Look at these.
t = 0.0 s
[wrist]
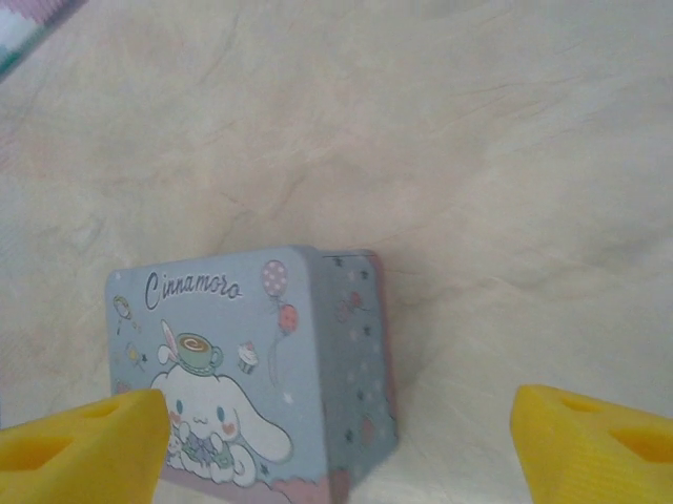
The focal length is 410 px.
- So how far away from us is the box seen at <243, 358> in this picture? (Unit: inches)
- 8 inches
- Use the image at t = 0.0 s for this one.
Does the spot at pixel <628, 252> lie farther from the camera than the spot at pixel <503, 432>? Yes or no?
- No
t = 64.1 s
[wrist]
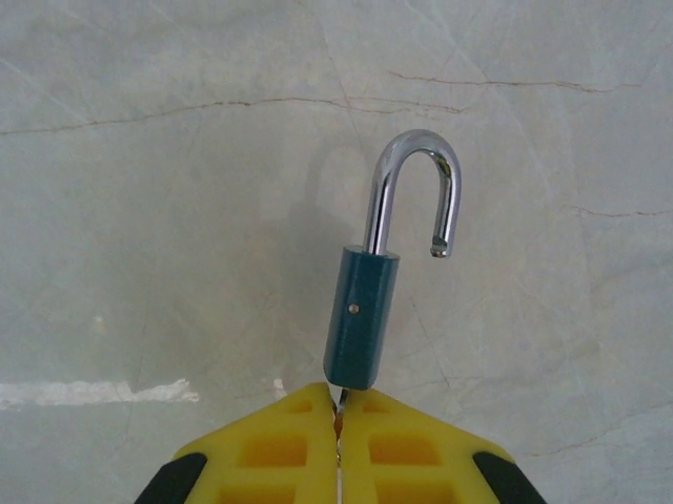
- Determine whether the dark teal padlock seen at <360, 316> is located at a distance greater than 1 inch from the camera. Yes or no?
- Yes
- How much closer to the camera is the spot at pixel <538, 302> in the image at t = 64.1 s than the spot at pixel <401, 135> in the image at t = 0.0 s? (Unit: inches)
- 4 inches
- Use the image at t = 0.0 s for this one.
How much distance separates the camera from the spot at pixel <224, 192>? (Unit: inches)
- 13 inches
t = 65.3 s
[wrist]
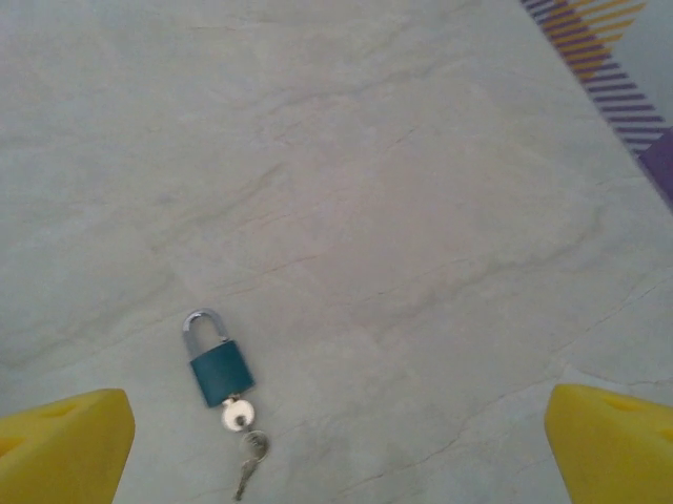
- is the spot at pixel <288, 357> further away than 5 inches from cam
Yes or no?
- Yes
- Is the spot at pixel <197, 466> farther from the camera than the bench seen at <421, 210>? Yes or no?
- No
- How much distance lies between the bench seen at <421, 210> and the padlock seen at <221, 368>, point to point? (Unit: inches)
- 6 inches
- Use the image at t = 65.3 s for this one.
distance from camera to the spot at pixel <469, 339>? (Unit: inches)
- 9 inches
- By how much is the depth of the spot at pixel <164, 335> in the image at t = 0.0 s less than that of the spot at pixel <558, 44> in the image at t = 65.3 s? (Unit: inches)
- 6 inches
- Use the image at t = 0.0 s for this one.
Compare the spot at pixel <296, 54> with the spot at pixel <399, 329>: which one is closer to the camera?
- The spot at pixel <399, 329>
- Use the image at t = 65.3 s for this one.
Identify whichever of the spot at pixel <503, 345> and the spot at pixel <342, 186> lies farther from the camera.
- The spot at pixel <342, 186>
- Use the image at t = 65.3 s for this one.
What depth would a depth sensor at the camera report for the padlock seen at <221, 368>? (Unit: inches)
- 8 inches
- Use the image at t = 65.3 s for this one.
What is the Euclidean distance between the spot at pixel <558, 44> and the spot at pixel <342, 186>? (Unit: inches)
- 12 inches
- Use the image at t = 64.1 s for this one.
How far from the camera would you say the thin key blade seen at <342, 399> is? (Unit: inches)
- 3 inches
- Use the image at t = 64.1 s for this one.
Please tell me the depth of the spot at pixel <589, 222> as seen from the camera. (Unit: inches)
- 5 inches
